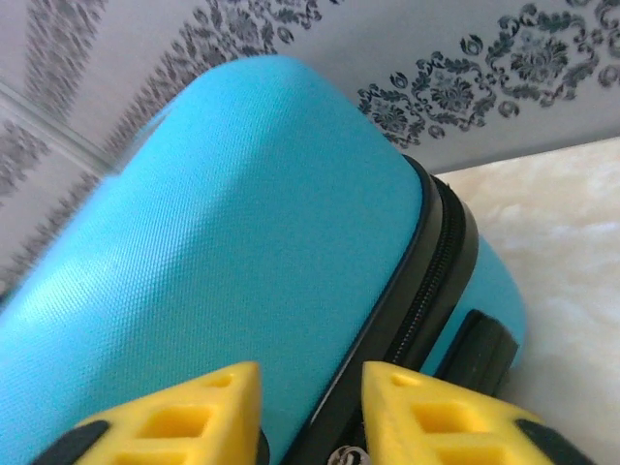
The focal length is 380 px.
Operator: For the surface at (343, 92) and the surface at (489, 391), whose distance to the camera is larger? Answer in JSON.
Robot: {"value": "surface at (343, 92)"}
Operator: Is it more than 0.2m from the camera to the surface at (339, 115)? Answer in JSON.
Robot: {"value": false}
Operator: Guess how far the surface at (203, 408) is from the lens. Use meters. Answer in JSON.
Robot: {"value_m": 0.069}
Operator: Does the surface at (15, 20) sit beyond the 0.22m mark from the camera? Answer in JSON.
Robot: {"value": true}
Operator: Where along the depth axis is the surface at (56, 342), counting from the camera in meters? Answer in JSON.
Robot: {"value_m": 0.106}
